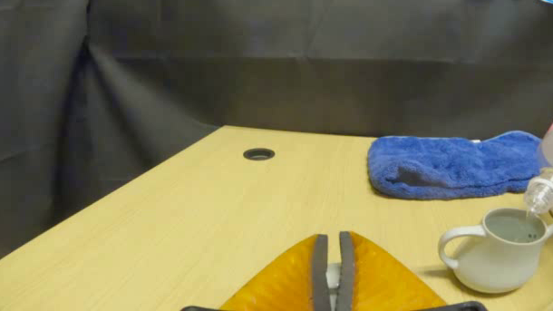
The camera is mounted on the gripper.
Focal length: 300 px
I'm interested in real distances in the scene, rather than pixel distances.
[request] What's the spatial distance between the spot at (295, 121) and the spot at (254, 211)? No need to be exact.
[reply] ~35 cm
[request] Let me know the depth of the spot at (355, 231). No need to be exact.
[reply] ~30 cm
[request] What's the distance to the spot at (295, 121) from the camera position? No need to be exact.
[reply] ~65 cm
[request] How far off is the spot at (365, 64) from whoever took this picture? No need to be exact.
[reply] ~54 cm
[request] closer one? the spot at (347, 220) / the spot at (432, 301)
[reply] The spot at (432, 301)
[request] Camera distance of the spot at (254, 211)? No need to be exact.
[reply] ~35 cm
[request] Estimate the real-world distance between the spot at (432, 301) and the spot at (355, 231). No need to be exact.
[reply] ~23 cm
